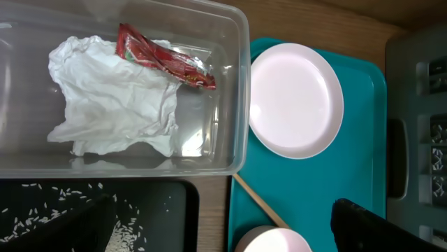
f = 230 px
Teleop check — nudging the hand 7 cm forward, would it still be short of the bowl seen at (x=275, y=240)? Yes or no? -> yes
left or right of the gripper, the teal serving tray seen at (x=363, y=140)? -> right
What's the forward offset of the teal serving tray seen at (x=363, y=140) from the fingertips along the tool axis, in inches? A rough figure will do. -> 12 in
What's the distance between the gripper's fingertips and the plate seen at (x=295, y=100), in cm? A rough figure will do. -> 32 cm
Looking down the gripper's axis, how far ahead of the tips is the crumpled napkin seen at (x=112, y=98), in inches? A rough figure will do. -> 7 in
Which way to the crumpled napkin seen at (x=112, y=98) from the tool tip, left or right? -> left
